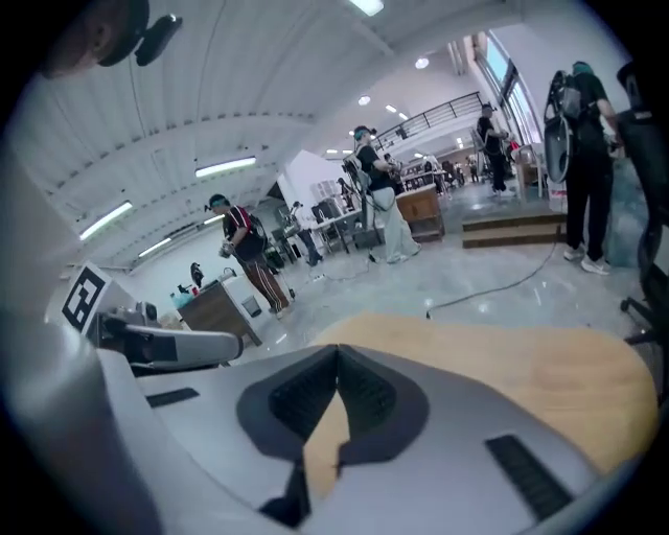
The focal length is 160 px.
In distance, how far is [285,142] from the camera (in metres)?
3.007

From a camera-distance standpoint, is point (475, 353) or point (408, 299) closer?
point (475, 353)

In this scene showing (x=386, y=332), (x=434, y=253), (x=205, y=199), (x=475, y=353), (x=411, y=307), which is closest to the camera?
(x=475, y=353)

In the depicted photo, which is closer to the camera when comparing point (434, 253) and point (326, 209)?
point (434, 253)

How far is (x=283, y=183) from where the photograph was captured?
434.8cm

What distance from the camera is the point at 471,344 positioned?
0.305m

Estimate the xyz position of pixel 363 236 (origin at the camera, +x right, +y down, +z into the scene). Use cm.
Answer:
(53.9, -65.7, 327.8)

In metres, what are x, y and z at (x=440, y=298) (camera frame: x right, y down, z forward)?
(0.834, 0.248, 1.142)

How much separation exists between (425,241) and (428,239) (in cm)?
4.6

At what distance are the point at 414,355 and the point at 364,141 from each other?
6.720 feet

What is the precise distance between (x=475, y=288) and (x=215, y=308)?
2257 millimetres

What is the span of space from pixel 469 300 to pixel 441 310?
0.240 metres

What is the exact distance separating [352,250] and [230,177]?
3.568 metres

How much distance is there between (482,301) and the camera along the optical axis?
2.965 ft

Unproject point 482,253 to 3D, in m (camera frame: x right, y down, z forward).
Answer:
(1.559, -0.155, 1.353)

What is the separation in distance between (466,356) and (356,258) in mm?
2571

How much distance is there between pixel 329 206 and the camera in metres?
3.941

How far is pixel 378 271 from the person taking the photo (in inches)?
79.92

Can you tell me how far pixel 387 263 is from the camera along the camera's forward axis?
83.63 inches

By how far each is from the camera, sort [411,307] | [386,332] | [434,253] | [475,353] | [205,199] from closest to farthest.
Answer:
1. [475,353]
2. [386,332]
3. [411,307]
4. [434,253]
5. [205,199]

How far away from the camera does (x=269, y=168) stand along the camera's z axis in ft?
12.415

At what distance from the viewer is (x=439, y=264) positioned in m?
1.561

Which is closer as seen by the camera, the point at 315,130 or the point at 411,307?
the point at 411,307
